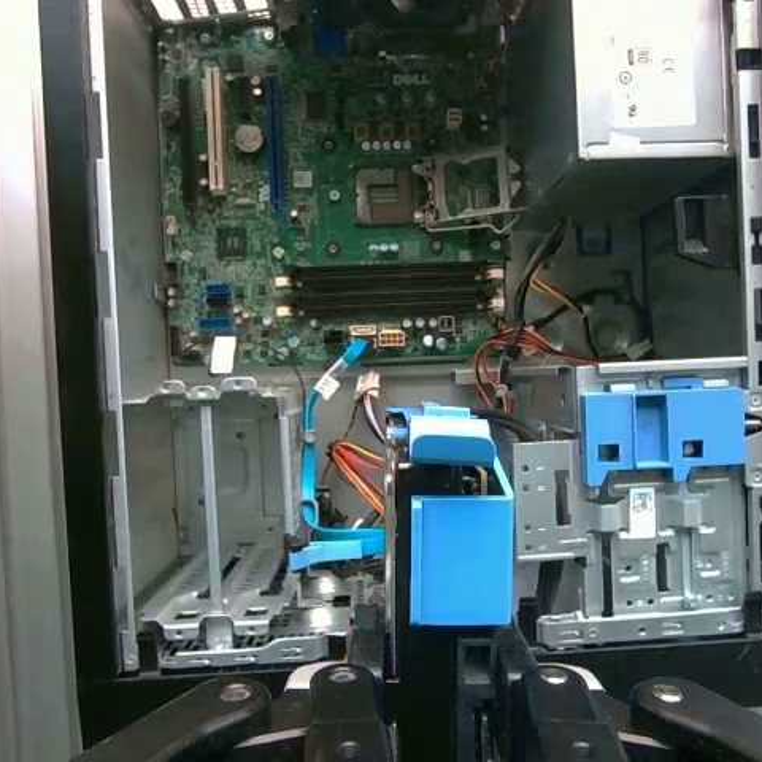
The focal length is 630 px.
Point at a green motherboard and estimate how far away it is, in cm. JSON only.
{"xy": [340, 189], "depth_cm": 45.3}
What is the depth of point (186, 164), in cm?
44.2
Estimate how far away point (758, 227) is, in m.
0.311
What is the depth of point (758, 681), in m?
0.312
